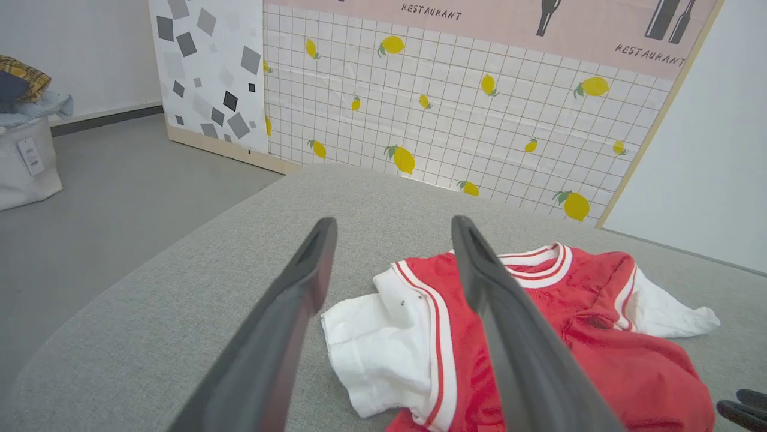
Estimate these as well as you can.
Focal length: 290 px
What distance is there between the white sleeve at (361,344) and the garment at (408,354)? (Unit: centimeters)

3.4 cm

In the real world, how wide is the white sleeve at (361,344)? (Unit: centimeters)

7.2 cm

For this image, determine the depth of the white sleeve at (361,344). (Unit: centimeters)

20.2 cm

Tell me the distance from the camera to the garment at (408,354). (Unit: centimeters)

19.7 cm

